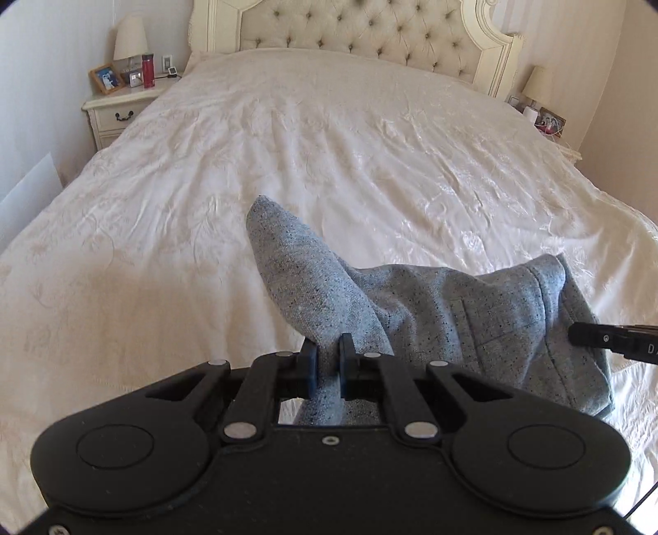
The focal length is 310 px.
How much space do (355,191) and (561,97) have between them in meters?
2.068

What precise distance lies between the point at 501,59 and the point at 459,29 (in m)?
0.345

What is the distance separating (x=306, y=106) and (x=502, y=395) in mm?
958

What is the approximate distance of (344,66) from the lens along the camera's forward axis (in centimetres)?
118.3

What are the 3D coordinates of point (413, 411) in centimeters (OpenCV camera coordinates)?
(1.9, 3.5, 6.8)

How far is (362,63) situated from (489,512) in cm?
159.9

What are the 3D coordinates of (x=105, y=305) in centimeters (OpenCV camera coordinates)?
(-30.1, 4.8, 31.9)

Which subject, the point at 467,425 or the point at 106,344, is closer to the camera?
the point at 467,425

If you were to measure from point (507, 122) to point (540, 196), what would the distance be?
0.640 m

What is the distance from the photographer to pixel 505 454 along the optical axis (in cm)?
4.7

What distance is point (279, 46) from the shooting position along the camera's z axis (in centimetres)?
130.7

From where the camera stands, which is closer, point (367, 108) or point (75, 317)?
point (75, 317)

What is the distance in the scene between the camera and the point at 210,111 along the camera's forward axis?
0.773 meters

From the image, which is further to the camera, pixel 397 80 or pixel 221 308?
pixel 397 80

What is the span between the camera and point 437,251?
1.575ft

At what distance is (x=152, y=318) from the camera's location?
32.5 cm

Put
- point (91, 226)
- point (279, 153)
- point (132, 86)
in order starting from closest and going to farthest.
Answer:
point (91, 226) < point (279, 153) < point (132, 86)

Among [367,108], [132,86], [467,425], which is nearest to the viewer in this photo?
[467,425]

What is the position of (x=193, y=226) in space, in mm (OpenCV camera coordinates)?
(-219, -67, 439)

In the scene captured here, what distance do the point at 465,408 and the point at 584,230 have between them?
841 mm

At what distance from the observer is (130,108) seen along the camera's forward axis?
1146mm

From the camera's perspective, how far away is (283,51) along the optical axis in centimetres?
124.4

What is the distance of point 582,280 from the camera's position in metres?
0.490
